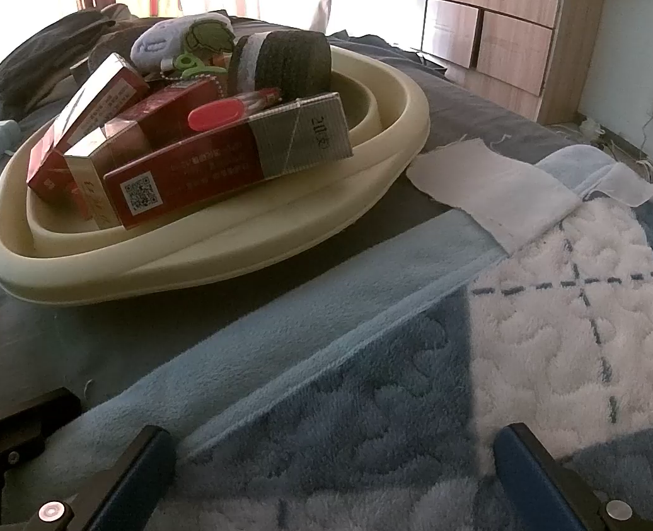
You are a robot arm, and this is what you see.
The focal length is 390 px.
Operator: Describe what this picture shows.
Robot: Cream basins filled with red boxes and other small items sit on a bed with dark grey bedding, next to a fuzzy blue and white blanket, with a wooden cabinet in the background.
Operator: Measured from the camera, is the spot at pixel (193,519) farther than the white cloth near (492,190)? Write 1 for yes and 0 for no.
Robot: 0
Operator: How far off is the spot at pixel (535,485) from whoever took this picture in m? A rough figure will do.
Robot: 0.07
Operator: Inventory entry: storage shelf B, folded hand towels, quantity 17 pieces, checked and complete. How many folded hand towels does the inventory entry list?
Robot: The entry lists 17 pieces.
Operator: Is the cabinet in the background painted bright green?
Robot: No, it is a wood colour.
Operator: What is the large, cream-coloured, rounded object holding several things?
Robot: It is a plastic basin, with another one nested inside it.
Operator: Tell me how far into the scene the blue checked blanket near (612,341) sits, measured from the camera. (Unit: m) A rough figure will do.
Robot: 0.12
